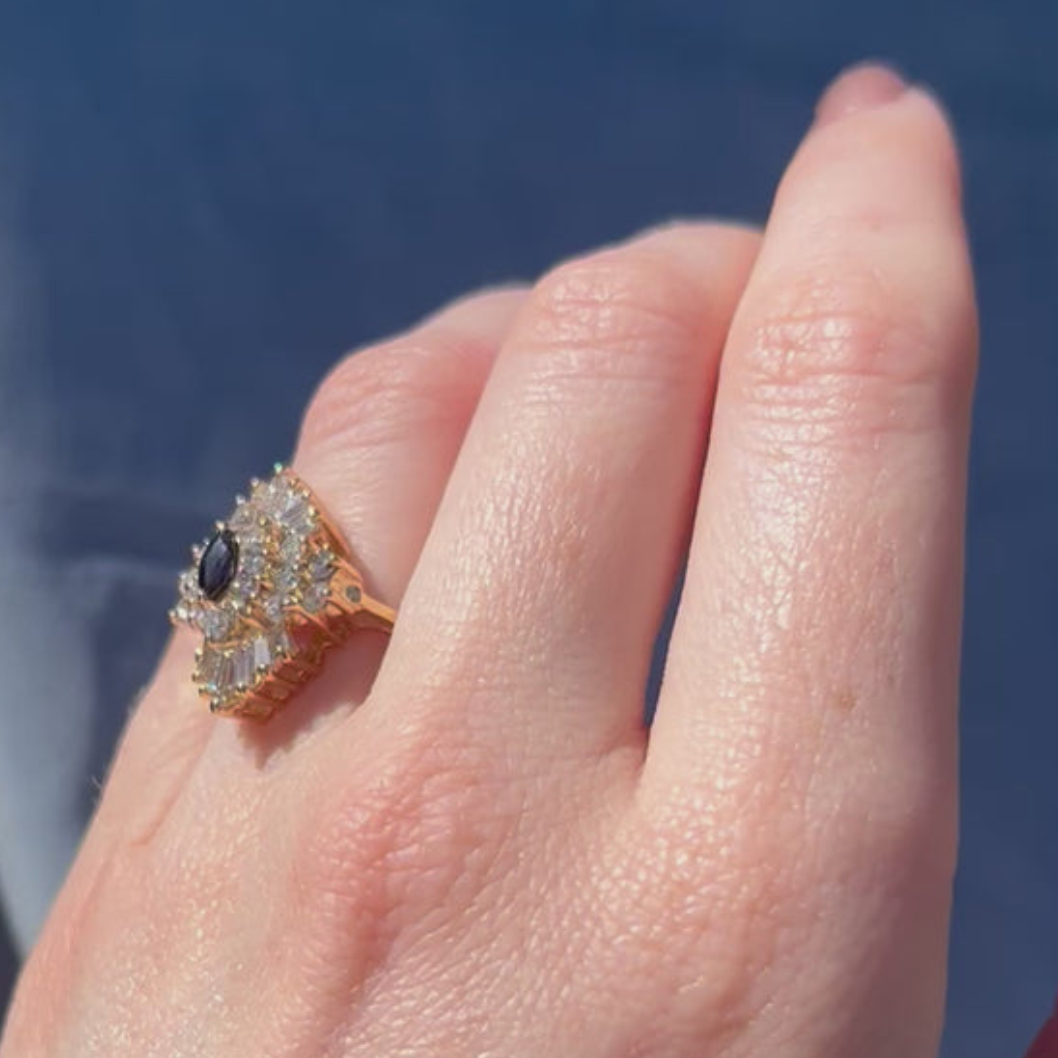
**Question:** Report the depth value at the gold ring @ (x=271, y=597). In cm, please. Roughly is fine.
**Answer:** ~17 cm

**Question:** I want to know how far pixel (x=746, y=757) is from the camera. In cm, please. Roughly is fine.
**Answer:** ~15 cm

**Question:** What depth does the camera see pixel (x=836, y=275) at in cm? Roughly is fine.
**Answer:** ~16 cm

